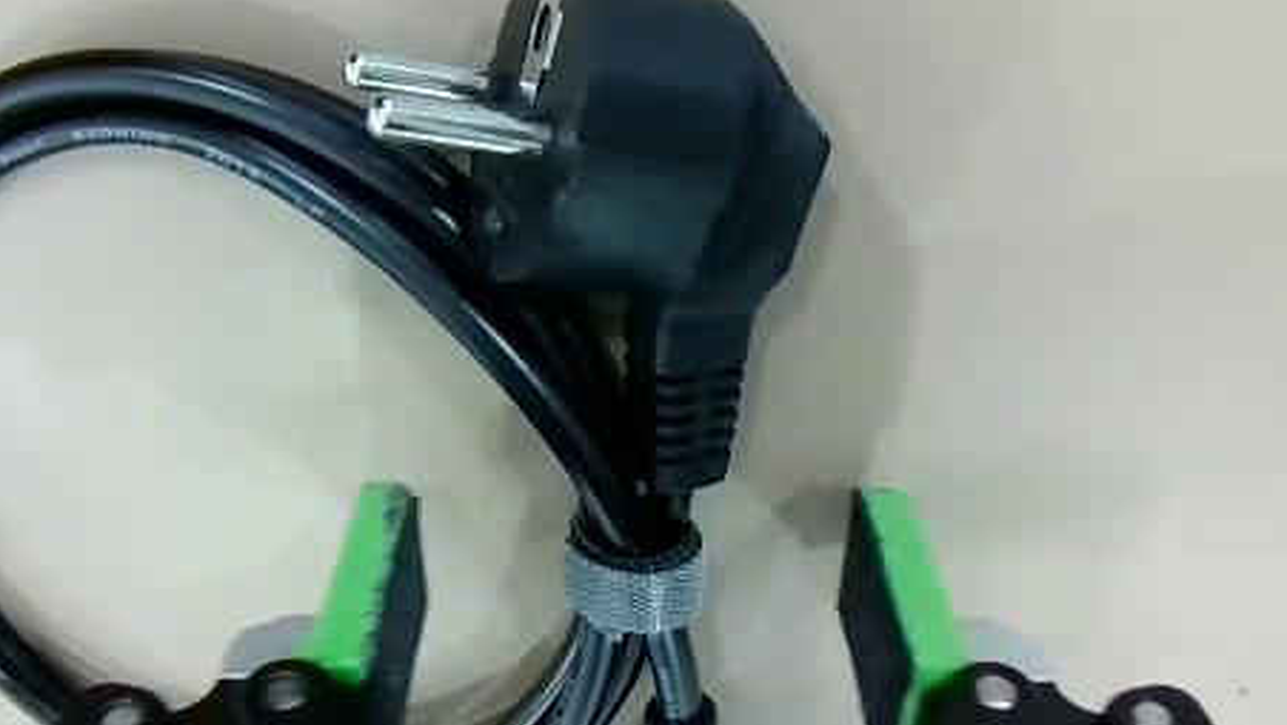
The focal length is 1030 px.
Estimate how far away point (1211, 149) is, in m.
0.12
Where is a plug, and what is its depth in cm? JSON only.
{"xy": [649, 152], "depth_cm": 10.4}
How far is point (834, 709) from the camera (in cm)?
17.5
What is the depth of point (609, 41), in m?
0.10
